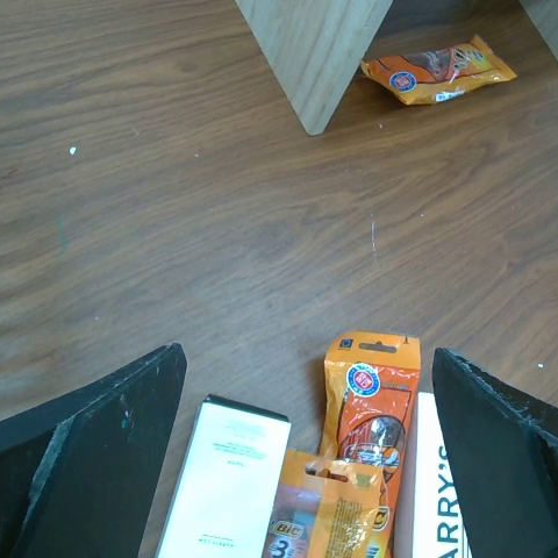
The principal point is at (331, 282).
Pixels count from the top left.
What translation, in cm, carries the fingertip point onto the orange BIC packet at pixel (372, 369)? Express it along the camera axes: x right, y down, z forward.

(3.7, 3.7, 17.6)

